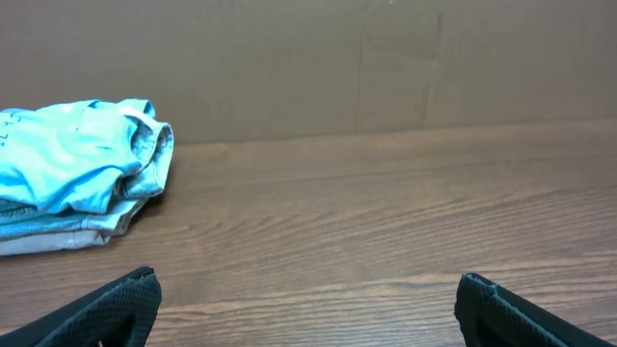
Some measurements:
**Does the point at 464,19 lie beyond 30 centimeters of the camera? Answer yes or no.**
Yes

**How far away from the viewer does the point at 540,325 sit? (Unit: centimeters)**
6.3 centimeters

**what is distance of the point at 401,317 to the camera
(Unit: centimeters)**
27.6 centimeters

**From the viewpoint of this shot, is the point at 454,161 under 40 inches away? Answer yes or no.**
Yes

